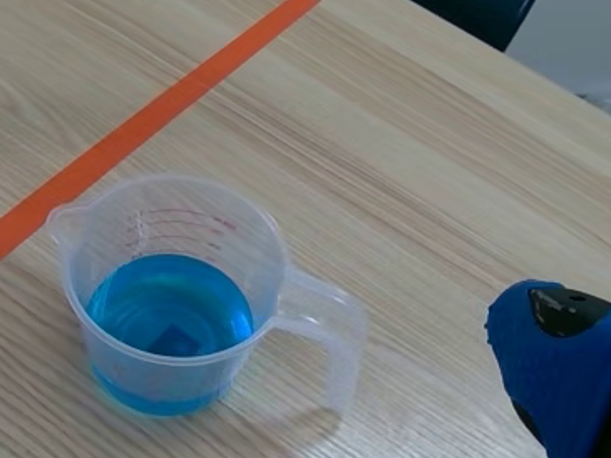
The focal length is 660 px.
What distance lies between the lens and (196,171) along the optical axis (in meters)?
0.406

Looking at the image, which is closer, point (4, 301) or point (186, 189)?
point (186, 189)

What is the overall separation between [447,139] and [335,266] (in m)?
0.151

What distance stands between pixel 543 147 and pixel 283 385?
11.33 inches

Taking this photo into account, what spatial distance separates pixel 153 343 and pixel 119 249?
0.050 metres

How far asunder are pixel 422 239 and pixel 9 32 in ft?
1.000

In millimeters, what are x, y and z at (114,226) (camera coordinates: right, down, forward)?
(-85, -1, 289)

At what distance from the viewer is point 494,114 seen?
1.671 ft

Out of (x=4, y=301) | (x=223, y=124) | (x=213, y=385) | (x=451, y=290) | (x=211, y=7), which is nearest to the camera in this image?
(x=213, y=385)

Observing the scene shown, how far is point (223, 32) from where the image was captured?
1.612 ft

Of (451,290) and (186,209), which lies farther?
(451,290)

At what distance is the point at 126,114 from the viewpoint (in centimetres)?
42.1

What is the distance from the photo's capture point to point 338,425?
329 mm

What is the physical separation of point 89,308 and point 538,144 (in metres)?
0.354

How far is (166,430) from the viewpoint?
1.003 ft

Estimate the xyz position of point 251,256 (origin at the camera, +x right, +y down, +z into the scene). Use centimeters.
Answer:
(-2.5, 1.3, 30.3)

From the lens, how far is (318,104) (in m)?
0.469

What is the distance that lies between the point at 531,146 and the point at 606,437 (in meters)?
0.435

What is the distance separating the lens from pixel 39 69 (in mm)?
427

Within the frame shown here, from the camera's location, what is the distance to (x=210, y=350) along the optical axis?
1.059 ft

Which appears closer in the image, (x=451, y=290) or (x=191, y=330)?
(x=191, y=330)

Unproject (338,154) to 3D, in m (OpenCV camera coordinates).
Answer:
(0.022, -0.049, 0.444)

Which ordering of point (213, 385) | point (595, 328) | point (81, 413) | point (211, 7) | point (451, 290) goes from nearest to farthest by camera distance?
1. point (595, 328)
2. point (213, 385)
3. point (81, 413)
4. point (451, 290)
5. point (211, 7)
